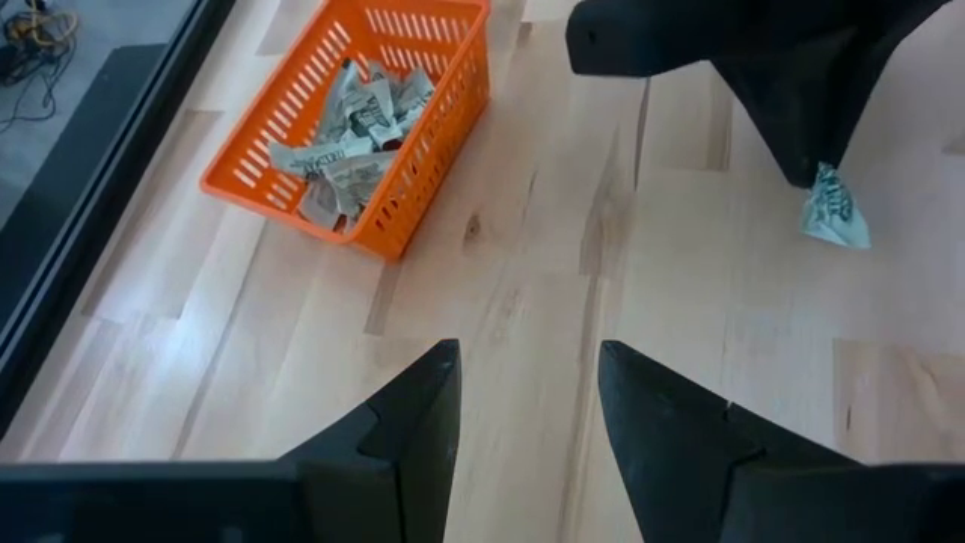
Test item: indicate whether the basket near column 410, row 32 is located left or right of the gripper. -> left
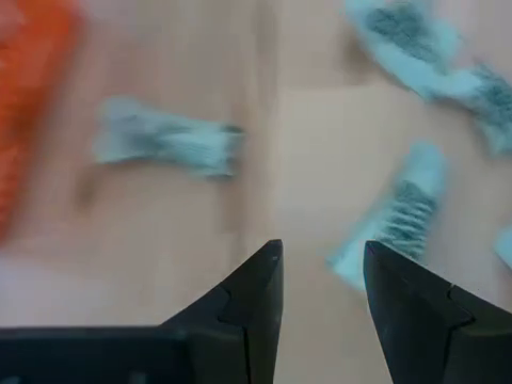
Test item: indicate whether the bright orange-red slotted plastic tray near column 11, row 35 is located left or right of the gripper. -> left
